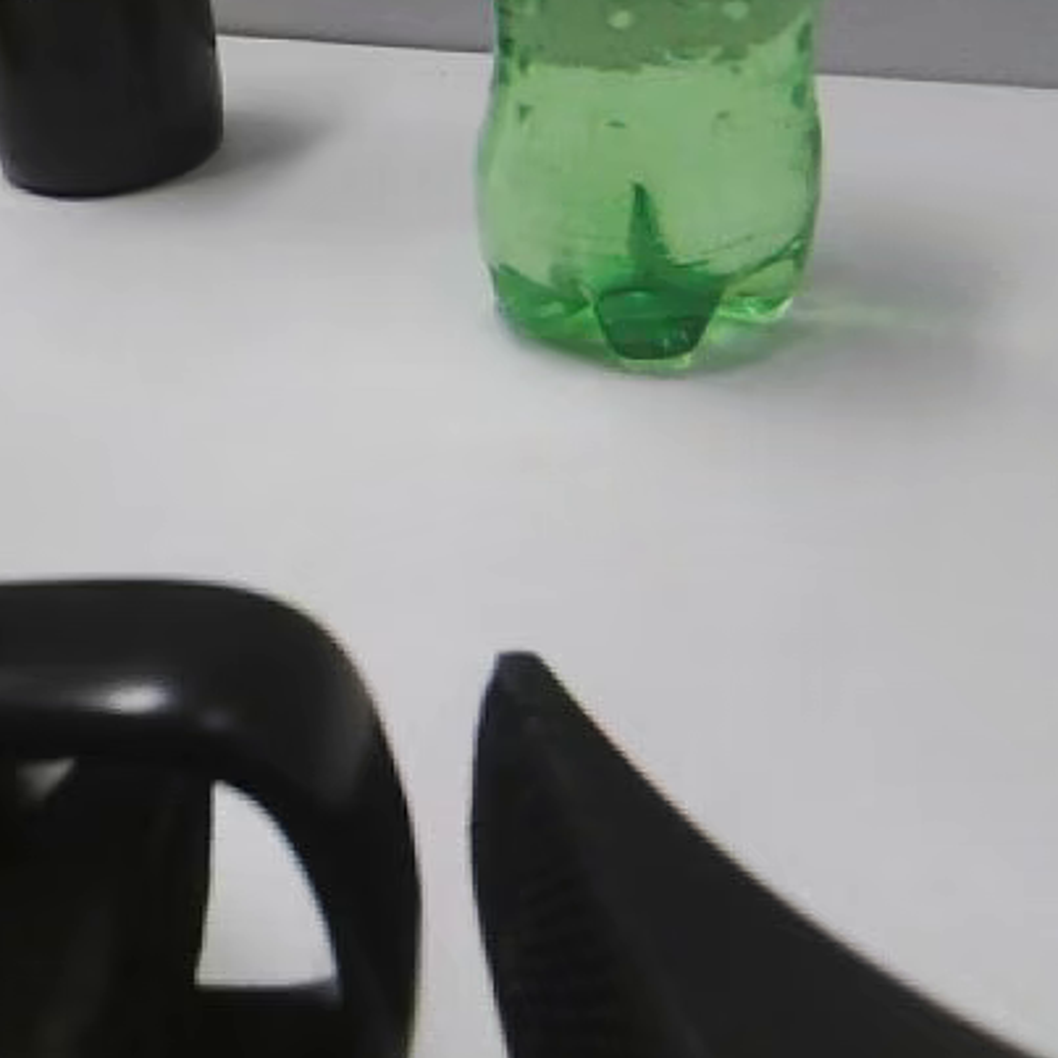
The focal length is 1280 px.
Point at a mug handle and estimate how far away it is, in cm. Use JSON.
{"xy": [185, 678], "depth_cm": 8.3}
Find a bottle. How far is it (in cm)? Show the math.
Location: (652, 127)
Opposite edges: (485, 135), (821, 145)
Size in the image = sqrt((821 - 485)^2 + (145 - 135)^2) = 336 px
Actual size: about 5.5 cm
Depth = focal length * actual size / size in the image = 1280 * 5.5 / 336 = 21.0 cm
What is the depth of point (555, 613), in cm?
18.0
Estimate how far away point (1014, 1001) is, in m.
0.130
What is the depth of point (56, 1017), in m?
0.068
